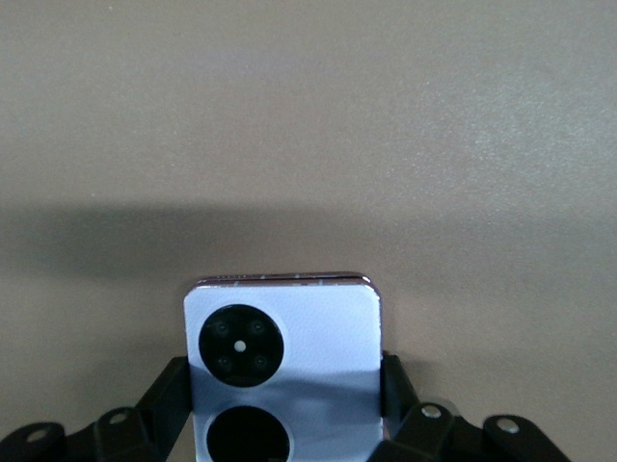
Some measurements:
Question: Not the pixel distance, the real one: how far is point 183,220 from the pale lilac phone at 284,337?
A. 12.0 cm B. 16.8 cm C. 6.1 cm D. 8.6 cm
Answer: C

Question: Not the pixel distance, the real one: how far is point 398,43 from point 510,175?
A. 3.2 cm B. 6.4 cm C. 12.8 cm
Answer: B

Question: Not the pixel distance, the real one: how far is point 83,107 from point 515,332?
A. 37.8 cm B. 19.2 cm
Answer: B

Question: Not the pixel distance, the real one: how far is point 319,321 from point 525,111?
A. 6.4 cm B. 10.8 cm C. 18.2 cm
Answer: B

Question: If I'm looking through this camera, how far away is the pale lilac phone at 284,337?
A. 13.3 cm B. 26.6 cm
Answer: A

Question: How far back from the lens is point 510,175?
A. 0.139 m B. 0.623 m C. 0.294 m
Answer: A

